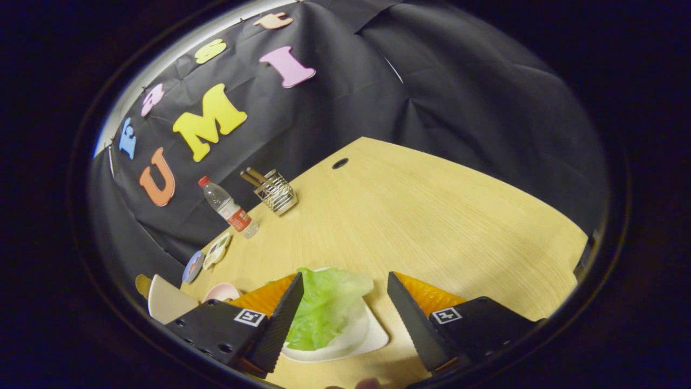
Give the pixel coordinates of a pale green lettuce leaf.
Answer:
[324, 310]

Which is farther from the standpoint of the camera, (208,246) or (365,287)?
(208,246)

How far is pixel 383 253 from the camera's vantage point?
0.699 ft

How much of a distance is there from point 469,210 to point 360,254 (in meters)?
0.17

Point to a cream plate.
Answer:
[168,303]

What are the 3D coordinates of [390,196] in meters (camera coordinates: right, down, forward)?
(0.068, -0.002, 0.298)

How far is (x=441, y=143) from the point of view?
76.0 centimetres

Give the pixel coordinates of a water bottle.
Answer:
[229, 208]

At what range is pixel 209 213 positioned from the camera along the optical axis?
69.2 cm

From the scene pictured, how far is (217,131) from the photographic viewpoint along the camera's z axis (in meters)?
0.58

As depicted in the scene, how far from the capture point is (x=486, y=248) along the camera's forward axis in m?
0.14

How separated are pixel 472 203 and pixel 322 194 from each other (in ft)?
1.08

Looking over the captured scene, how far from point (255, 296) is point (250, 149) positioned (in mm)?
777

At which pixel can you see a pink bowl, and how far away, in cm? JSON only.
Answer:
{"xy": [221, 292], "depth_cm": 24.1}

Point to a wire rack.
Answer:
[276,192]

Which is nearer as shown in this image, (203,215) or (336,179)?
(336,179)

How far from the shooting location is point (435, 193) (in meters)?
0.25

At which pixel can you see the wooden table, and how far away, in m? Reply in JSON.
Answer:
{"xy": [432, 215], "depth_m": 0.221}

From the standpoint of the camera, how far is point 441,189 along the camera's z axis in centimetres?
24.8

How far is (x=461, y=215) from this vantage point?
0.639 feet

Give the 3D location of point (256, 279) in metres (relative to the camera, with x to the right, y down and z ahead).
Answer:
(-0.190, 0.191, 0.276)

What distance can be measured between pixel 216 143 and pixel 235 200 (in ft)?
1.11
